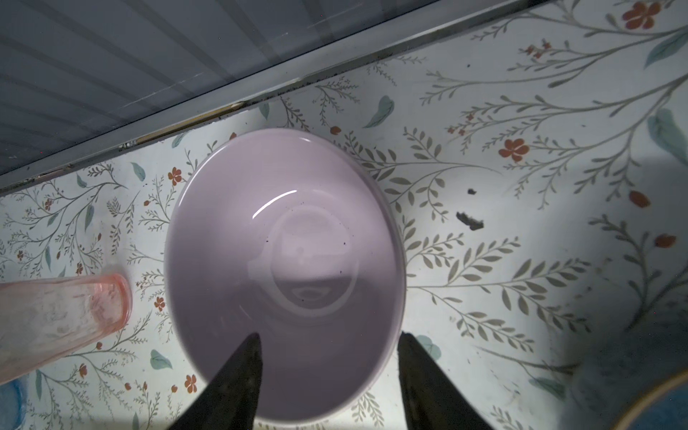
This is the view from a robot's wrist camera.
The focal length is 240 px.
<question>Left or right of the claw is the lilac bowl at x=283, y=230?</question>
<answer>left</answer>
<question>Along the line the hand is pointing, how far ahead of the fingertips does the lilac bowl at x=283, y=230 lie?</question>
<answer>approx. 12 centimeters</answer>
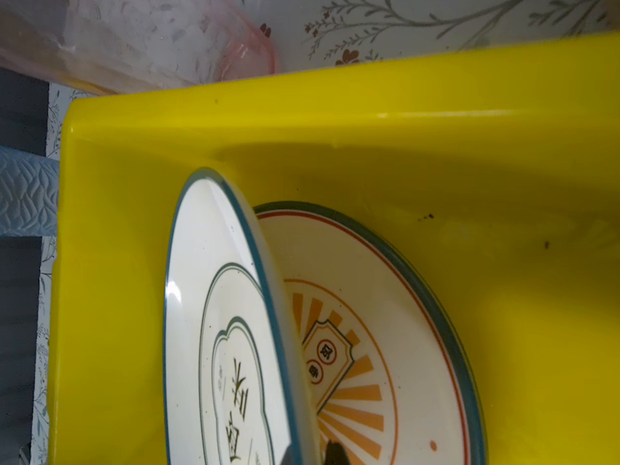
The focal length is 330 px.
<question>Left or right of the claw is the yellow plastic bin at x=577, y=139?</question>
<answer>right</answer>
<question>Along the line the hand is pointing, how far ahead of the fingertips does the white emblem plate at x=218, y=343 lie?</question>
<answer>approx. 7 centimeters</answer>
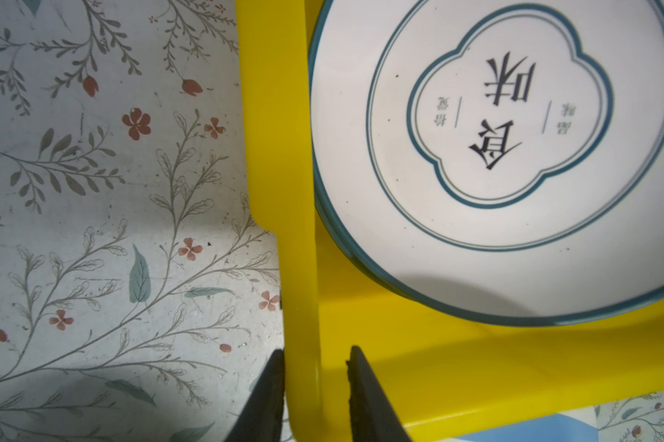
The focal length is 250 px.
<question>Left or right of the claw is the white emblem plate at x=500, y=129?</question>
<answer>right</answer>
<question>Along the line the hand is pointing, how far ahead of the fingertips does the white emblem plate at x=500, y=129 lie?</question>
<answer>approx. 7 centimeters</answer>
